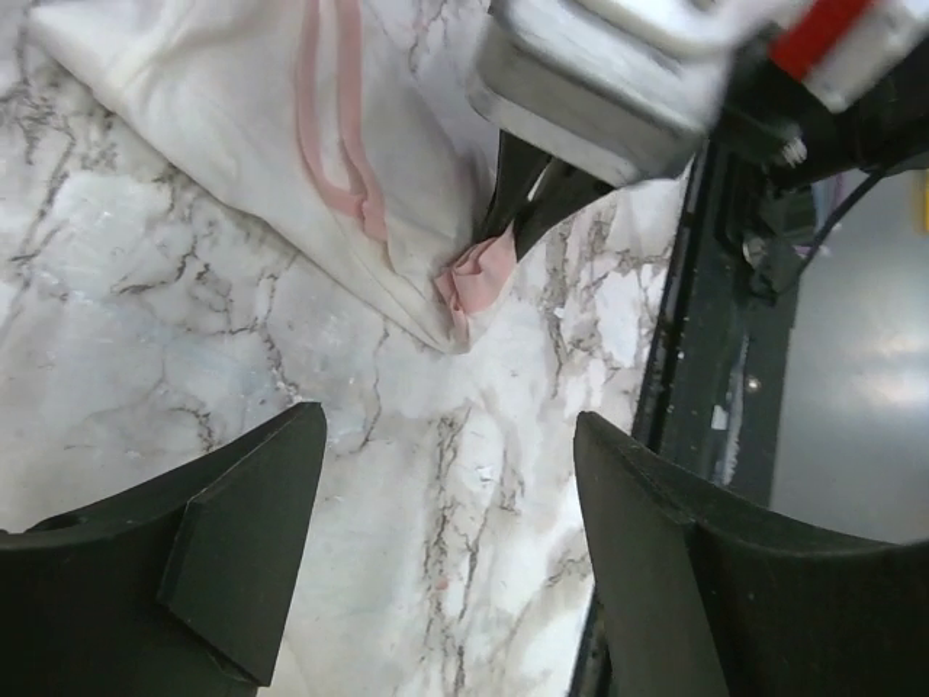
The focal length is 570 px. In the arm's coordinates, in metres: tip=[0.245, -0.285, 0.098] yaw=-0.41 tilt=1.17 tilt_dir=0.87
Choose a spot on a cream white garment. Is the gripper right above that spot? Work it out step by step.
Cream white garment: at (208, 76)
Where the gripper would land: (331, 441)
Error right in the image ≈ -0.056 m
Error up in the image ≈ 0.129 m
Image right, in the arm's axes = (cos(yaw), sin(yaw)) = (cos(-0.41), sin(-0.41)) = (0.917, -0.399)
Image up, in the arm's axes = (-sin(yaw), cos(yaw)) = (0.399, 0.917)
Move = error right × image right + error up × image up = -0.056 × (0.917, -0.399) + 0.129 × (0.399, 0.917) = (0.000, 0.141) m
Goal = tip + move = (0.245, -0.285) + (0.000, 0.141) = (0.245, -0.144) m
Length of the move = √(0.000² + 0.141²) = 0.141 m
Lined up (within 0.02 m)? 0.141 ≥ 0.02, so no
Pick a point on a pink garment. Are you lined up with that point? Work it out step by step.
Pink garment: at (469, 286)
Where the gripper would land: (331, 441)
Error right in the image ≈ 0.043 m
Error up in the image ≈ 0.061 m
Image right, in the arm's axes = (cos(yaw), sin(yaw)) = (cos(-0.41), sin(-0.41)) = (0.917, -0.399)
Image up, in the arm's axes = (-sin(yaw), cos(yaw)) = (0.399, 0.917)
Move = error right × image right + error up × image up = 0.043 × (0.917, -0.399) + 0.061 × (0.399, 0.917) = (0.064, 0.039) m
Goal = tip + move = (0.245, -0.285) + (0.064, 0.039) = (0.309, -0.246) m
Length of the move = √(0.064² + 0.039²) = 0.075 m
Lined up (within 0.02 m)? 0.075 ≥ 0.02, so no
